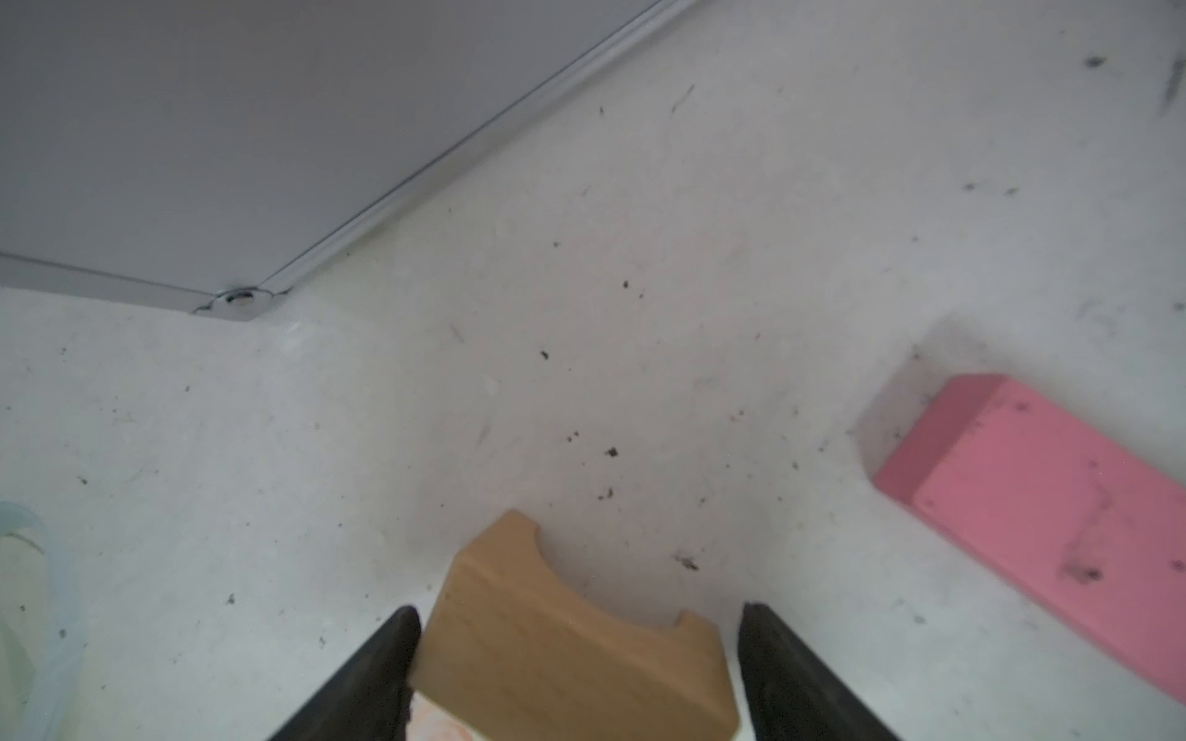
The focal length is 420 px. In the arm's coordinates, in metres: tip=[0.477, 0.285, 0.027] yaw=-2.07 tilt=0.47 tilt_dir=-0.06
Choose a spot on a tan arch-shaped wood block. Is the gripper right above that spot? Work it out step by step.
Tan arch-shaped wood block: at (537, 667)
Spot straight below the gripper: (576, 631)
Offset right in the image ≈ -0.004 m
Offset up in the image ≈ 0.003 m
Image right, in the arm's axes = (cos(yaw), sin(yaw)) = (cos(-2.07), sin(-2.07)) = (-0.479, -0.878)
Image up, in the arm's axes = (-sin(yaw), cos(yaw)) = (0.878, -0.479)
Move = offset right * image right + offset up * image up = -0.004 * (-0.479, -0.878) + 0.003 * (0.878, -0.479) = (0.005, 0.002) m
Goal = tip + move = (0.477, 0.285) + (0.005, 0.002) = (0.482, 0.287) m
Distance to move = sqrt(0.005^2 + 0.002^2) = 0.005 m
Lined up (within 0.02 m)? 0.005 < 0.02, so yes
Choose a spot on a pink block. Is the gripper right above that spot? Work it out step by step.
Pink block: at (1023, 485)
Spot straight below the gripper: (576, 631)
Offset right in the image ≈ 0.085 m
Offset up in the image ≈ 0.036 m
Image right, in the arm's axes = (cos(yaw), sin(yaw)) = (cos(-2.07), sin(-2.07)) = (-0.479, -0.878)
Image up, in the arm's axes = (-sin(yaw), cos(yaw)) = (0.878, -0.479)
Move = offset right * image right + offset up * image up = 0.085 * (-0.479, -0.878) + 0.036 * (0.878, -0.479) = (-0.009, -0.092) m
Goal = tip + move = (0.477, 0.285) + (-0.009, -0.092) = (0.468, 0.193) m
Distance to move = sqrt((-0.009)^2 + (-0.092)^2) = 0.092 m
Lined up (within 0.02 m)? 0.092 >= 0.02, so no
